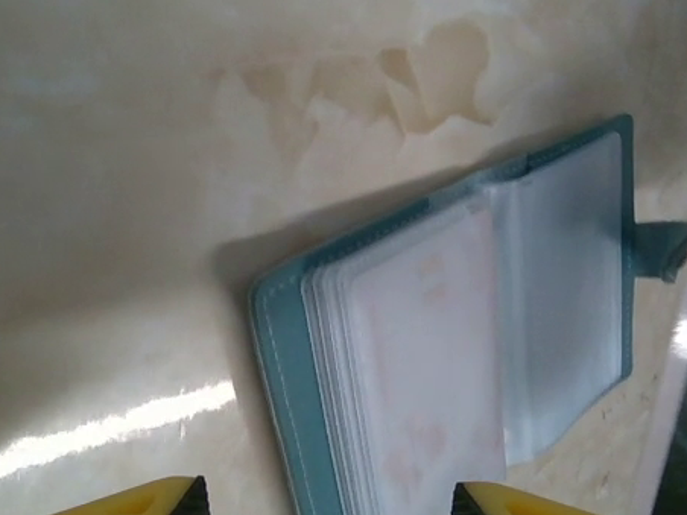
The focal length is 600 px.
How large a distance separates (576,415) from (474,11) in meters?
0.144

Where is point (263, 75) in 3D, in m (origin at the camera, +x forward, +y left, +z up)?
(0.121, 0.016, 0.036)

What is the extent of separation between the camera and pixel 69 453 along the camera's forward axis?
0.108 metres

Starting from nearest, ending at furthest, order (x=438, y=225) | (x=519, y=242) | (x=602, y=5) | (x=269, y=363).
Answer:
1. (x=269, y=363)
2. (x=438, y=225)
3. (x=519, y=242)
4. (x=602, y=5)

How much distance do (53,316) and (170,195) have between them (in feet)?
0.099

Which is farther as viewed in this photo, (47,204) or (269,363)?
(269,363)

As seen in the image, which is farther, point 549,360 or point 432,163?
point 549,360

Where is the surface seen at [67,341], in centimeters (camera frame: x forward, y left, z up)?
(10.5, 4.9, -1.5)

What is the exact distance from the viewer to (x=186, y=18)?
0.109 metres

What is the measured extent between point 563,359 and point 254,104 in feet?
0.451

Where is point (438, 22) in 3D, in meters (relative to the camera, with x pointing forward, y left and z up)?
(0.149, -0.023, 0.057)

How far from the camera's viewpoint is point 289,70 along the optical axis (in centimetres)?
12.4

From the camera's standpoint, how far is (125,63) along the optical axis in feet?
0.338

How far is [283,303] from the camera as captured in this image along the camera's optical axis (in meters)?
0.122

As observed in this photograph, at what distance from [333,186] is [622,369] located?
0.160 m

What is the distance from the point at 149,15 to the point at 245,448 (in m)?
0.092

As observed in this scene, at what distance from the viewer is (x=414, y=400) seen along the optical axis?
0.150m

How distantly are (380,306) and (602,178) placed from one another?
0.336ft

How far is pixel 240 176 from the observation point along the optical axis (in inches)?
4.78

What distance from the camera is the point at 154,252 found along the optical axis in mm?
112

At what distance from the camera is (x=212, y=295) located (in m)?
0.122

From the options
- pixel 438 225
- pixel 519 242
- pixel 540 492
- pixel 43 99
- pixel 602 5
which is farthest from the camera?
pixel 540 492

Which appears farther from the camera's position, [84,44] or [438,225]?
[438,225]
